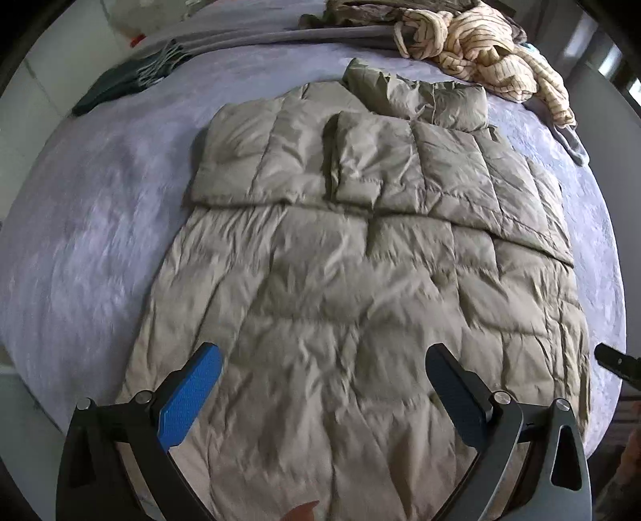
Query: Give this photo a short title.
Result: Puffer garment between robot grippers
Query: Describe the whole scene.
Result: A beige quilted puffer garment is spread out on a rounded surface covered in grey-lavender fabric. Black gripper jaws, one with a blue pad, reach in from the bottom of the view. More clothing lies at the far edge, including a cream striped piece and a dark green one.
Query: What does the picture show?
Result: It shows a beige quilted garment laid out on a grey-lavender covered surface, with black grippers in front and other clothes at the far edge.
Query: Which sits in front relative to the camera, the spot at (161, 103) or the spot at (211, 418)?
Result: The spot at (211, 418)
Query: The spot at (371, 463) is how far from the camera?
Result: 13.9 cm
